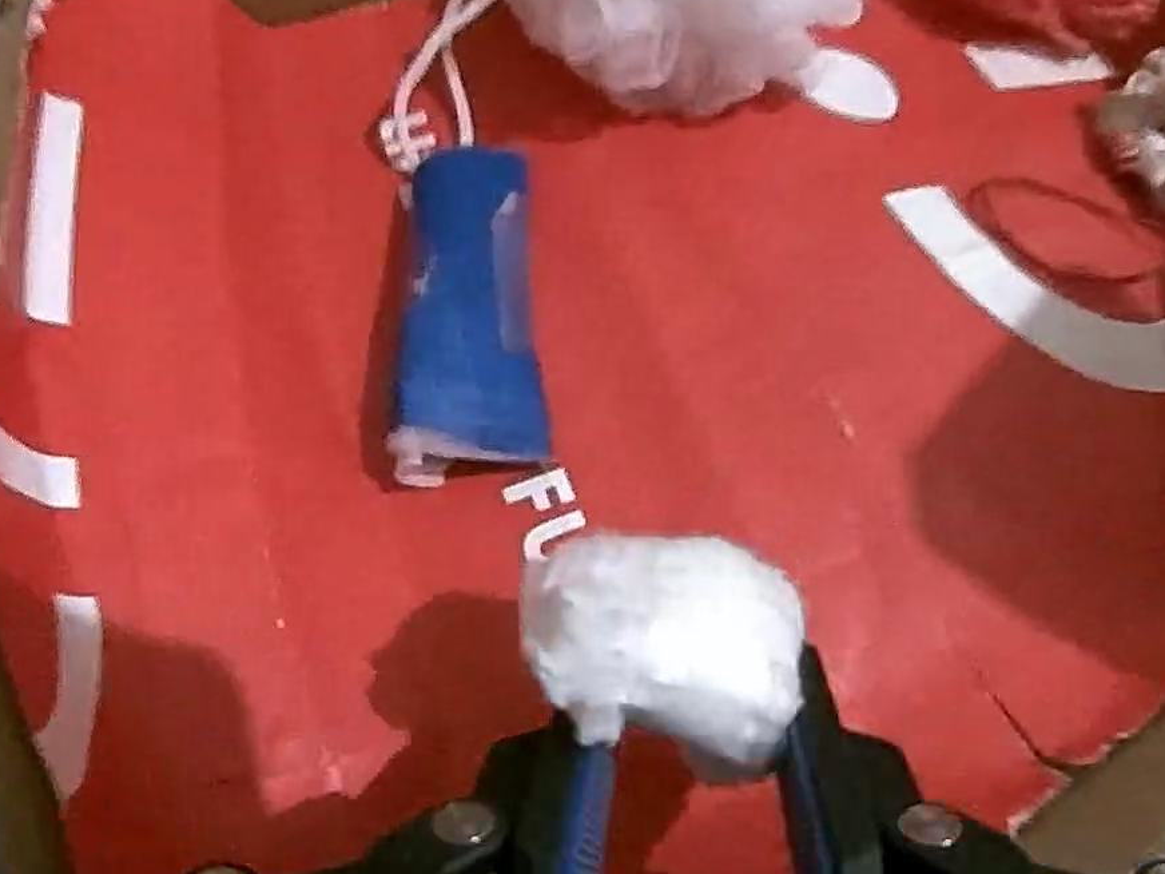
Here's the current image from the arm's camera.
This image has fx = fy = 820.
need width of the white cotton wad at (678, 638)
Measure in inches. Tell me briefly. The width of the white cotton wad at (678, 638) is 0.9 inches.
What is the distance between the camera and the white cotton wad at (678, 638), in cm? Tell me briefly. The white cotton wad at (678, 638) is at a depth of 9.4 centimeters.
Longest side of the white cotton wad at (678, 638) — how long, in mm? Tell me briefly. Judging from the image, the white cotton wad at (678, 638) is about 34 millimeters long.
